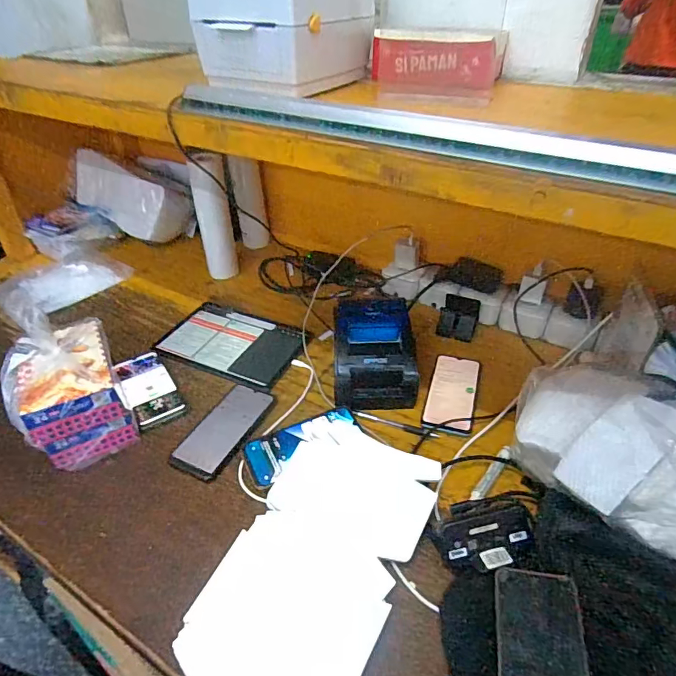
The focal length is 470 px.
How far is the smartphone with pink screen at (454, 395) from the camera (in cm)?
73.7
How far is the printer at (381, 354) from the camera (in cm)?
74.1
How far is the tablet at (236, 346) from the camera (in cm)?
84.8
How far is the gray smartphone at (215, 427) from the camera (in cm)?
69.0
